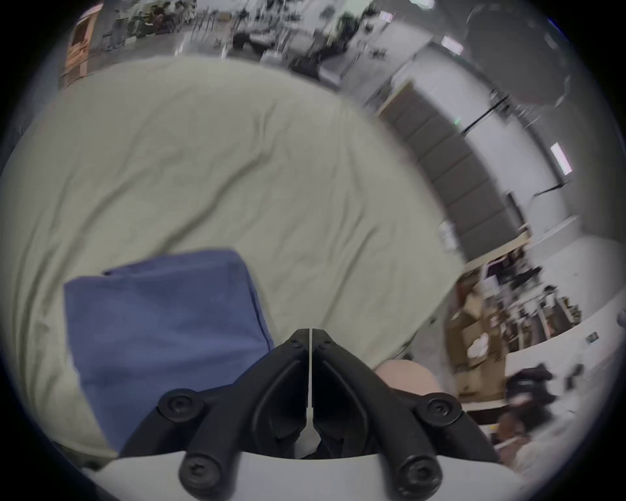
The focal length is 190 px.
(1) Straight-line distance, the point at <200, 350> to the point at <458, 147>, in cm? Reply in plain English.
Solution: Around 124.2 centimetres.
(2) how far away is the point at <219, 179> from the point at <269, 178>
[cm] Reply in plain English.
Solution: Close to 8.7 centimetres.
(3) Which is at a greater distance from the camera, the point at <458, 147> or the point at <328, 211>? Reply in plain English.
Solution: The more distant is the point at <458, 147>.
